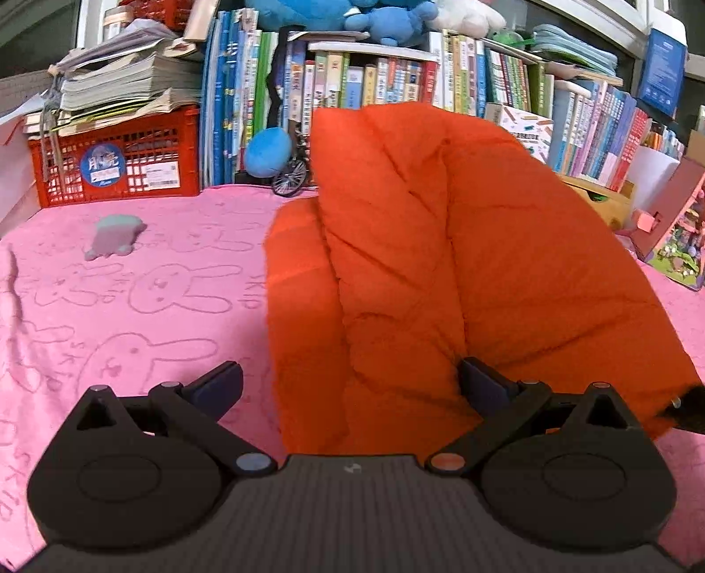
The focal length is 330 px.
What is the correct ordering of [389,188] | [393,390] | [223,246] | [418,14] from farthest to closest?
1. [418,14]
2. [223,246]
3. [389,188]
4. [393,390]

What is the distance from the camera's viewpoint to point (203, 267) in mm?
290

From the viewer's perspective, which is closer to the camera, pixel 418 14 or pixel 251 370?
pixel 251 370

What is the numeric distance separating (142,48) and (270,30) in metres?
0.195

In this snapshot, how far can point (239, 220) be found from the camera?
0.384m

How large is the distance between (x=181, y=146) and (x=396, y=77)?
346mm

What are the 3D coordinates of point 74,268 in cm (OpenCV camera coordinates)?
(-30.0, -1.9, 26.4)

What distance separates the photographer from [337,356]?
123 mm

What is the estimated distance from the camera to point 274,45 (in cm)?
38.6

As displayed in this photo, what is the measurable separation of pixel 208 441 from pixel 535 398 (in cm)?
8.7

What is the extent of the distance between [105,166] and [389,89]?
0.480 meters

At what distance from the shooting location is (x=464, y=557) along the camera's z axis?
0.114ft

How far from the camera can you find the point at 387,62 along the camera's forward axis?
42.8cm

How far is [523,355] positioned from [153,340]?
230 mm

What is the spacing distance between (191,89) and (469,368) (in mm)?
507

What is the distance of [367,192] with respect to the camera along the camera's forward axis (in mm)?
140

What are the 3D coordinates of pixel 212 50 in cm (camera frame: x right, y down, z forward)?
(-19.9, -33.5, 35.2)

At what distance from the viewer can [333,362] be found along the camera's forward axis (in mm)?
121

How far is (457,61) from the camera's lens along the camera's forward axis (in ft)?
1.478

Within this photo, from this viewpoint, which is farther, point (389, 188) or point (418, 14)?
point (418, 14)

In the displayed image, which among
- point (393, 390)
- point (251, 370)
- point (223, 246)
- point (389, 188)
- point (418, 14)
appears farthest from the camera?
point (418, 14)

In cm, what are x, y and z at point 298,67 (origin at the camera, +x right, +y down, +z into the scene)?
(-8.1, -33.0, 41.5)

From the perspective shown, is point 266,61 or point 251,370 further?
point 266,61
